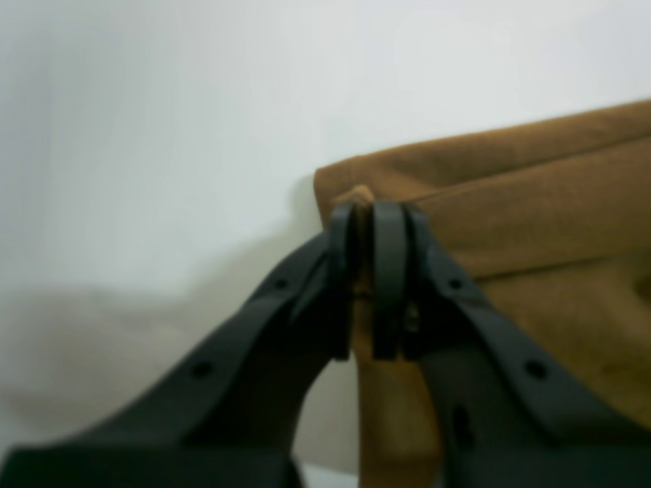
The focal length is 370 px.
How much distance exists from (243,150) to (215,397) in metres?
0.138

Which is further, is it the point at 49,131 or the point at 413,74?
the point at 49,131

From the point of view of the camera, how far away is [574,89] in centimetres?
11.3

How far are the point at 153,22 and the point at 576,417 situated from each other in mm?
240

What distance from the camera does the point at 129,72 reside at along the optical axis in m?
0.210

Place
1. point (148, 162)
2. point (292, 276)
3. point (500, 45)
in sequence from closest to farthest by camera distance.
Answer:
point (292, 276)
point (500, 45)
point (148, 162)

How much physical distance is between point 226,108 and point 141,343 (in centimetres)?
13.4

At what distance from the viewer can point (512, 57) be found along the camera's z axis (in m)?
0.122

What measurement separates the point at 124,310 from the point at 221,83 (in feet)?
0.439

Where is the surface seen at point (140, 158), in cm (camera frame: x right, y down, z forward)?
(-9.6, -4.5, 20.8)

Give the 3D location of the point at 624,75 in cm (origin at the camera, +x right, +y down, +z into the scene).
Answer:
(9.6, -5.5, 10.7)

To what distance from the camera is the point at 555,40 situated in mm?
116

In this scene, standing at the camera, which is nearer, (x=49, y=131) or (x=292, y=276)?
(x=292, y=276)

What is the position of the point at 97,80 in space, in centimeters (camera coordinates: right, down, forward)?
(-12.4, -9.0, 22.2)

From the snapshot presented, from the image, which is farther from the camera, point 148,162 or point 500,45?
point 148,162

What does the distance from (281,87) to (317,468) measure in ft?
0.558

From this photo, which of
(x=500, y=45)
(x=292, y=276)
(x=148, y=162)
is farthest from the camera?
(x=148, y=162)

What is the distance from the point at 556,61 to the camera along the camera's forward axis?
116 mm

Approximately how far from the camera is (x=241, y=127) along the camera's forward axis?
0.177 m

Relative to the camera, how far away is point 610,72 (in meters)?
0.109

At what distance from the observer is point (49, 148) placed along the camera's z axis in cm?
24.5

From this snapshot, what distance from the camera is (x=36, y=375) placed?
0.261m

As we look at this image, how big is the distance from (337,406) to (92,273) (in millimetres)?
164
